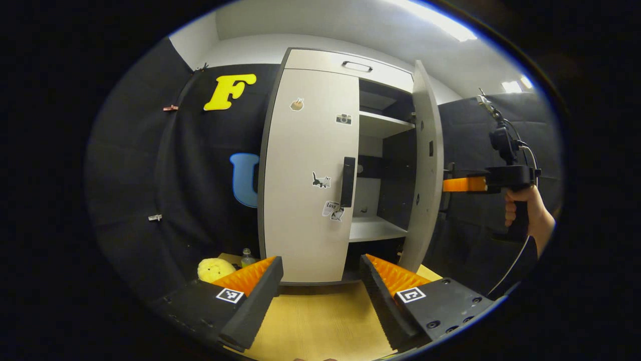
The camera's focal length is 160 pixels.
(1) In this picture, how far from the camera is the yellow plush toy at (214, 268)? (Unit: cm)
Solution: Depth: 46.0 cm.
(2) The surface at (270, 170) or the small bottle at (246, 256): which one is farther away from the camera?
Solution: the small bottle at (246, 256)
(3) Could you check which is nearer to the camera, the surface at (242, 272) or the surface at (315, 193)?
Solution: The surface at (242, 272), I think.
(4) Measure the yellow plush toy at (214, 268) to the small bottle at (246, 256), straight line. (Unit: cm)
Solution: Around 16.2 cm, point to point.
